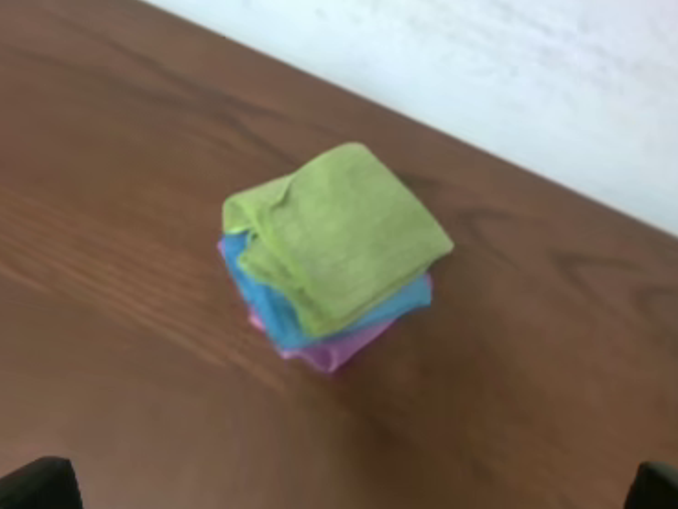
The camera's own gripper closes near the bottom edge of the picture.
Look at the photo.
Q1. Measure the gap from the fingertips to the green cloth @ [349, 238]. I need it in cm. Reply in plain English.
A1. 37.8 cm from the fingertips.

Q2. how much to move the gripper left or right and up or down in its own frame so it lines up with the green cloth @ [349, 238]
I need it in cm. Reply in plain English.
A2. The gripper should go 0.2 cm right and 10.5 cm down.

